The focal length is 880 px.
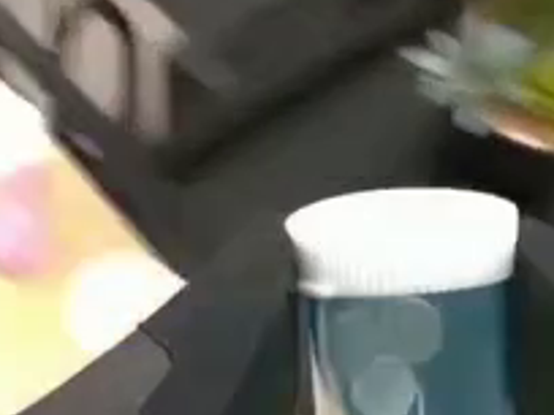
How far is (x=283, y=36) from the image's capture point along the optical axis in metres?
0.536

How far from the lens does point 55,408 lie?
2.58 inches

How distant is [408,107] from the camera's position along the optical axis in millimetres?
534

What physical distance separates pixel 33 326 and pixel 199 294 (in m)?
0.236

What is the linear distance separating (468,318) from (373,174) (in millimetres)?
414

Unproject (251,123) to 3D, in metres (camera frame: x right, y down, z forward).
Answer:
(-0.014, -0.050, 0.514)

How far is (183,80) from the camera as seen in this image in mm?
519

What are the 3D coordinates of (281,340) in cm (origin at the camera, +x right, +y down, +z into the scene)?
(0.1, 1.2, 8.4)

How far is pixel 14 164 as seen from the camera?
0.308 metres

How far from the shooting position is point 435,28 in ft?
1.882

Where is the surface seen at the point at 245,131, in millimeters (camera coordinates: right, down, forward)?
(-17, -45, 510)

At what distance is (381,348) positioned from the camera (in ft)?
0.301

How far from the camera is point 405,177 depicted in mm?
504

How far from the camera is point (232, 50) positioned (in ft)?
1.729

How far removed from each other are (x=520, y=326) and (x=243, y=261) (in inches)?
1.27

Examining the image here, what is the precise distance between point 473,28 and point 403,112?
9.5cm
